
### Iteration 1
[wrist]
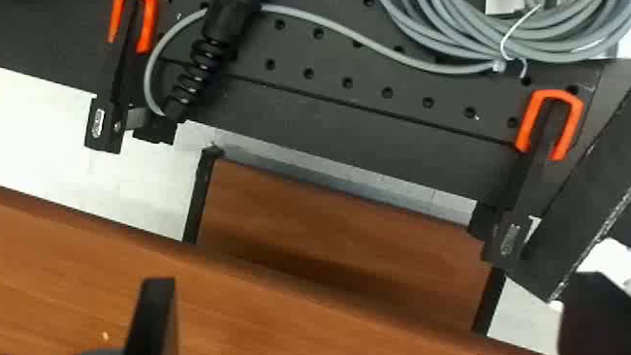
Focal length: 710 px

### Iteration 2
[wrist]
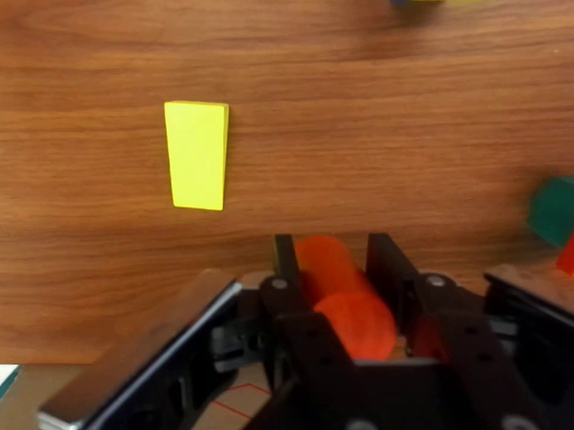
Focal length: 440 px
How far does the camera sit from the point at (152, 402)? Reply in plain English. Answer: I'd estimate 8.4 cm.
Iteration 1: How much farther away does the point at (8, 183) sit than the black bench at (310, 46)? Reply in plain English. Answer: The point at (8, 183) is farther by 81.7 cm.
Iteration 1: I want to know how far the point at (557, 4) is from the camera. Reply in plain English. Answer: Looks like 42.3 cm.
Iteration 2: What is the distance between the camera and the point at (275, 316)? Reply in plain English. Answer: Roughly 10.7 cm.
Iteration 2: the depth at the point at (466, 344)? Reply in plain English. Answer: Maybe 9.3 cm.
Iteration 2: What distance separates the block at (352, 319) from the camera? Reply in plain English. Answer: It's about 10.3 cm away.
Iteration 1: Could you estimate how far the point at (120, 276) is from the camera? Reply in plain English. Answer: About 48.2 cm from the camera.
